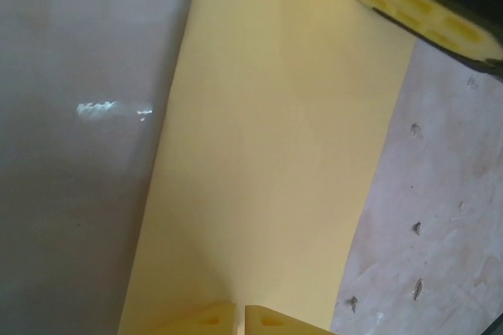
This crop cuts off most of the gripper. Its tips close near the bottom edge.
what's the side-to-side gap from the fingers to the sheet @ (269, 165)
Measure in mm. Roughly is fine.
Answer:
right: 8 mm
Give the along-axis distance from the fingertip plane to the sheet @ (269, 165). Measure in mm. Roughly is fine.
Answer:
around 25 mm
